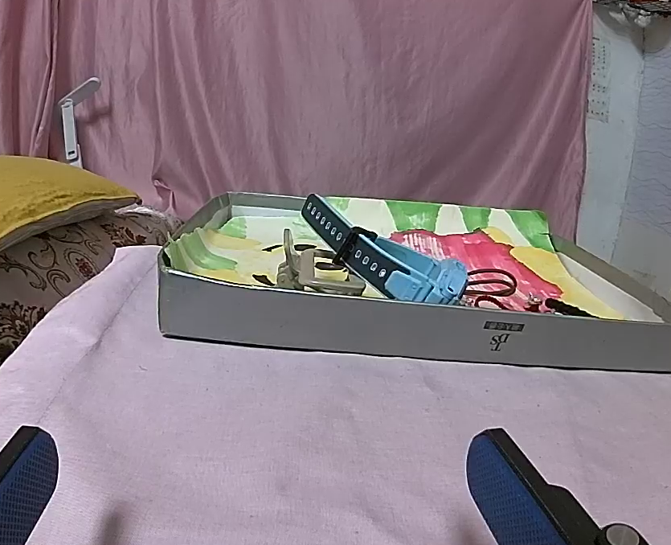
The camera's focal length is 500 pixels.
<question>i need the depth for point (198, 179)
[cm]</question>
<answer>138.6 cm</answer>
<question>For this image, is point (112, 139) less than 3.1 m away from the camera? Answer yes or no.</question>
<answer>yes</answer>
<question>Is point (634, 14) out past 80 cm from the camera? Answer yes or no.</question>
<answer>yes</answer>
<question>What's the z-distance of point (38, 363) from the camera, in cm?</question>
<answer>19.8 cm</answer>
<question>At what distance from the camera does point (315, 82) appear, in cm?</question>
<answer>128.6 cm</answer>
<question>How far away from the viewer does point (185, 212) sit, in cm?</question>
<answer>139.1 cm</answer>
